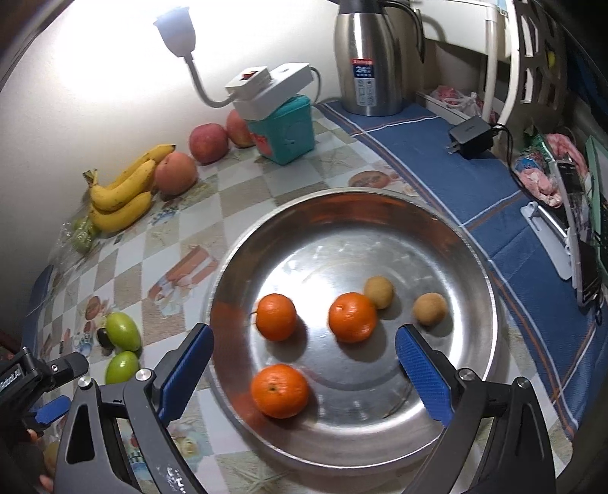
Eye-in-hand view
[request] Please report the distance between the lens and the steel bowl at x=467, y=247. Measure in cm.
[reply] 15.9 centimeters
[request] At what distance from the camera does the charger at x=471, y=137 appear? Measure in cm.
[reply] 23.3 centimeters
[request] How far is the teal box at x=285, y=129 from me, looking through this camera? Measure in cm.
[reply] 27.0 centimeters
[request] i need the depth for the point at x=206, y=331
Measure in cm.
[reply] 10.2 centimeters
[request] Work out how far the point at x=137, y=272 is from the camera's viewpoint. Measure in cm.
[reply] 26.3 centimeters
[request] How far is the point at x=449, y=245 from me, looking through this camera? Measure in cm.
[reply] 17.5 centimeters
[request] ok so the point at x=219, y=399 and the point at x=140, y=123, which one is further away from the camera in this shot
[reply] the point at x=140, y=123
